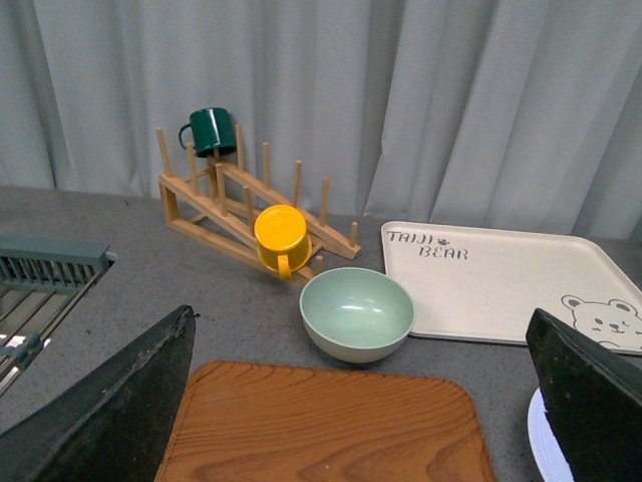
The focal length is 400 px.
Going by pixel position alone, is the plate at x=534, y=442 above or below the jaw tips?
Below
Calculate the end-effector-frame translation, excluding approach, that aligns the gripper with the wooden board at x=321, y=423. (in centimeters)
Left: 0.9cm and down: 27.5cm
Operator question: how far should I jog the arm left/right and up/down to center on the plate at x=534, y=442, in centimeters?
Right: 18.7cm and down: 27.1cm
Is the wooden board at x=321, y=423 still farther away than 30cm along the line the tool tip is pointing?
No
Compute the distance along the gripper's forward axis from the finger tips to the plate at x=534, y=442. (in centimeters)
Approximately 14.7cm
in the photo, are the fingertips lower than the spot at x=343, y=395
No
